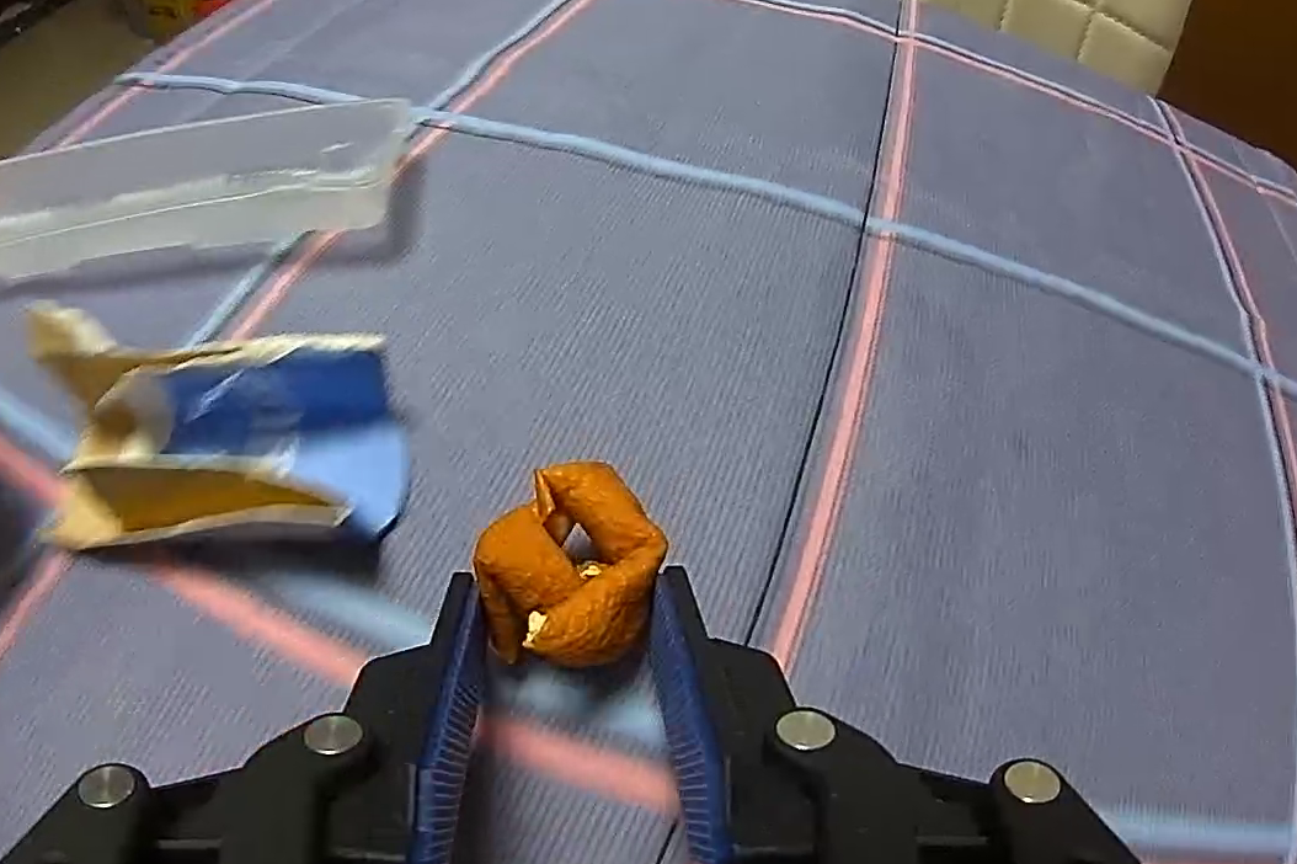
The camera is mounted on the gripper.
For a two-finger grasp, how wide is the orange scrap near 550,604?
Close to 29 millimetres.
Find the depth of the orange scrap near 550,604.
110 millimetres or so.
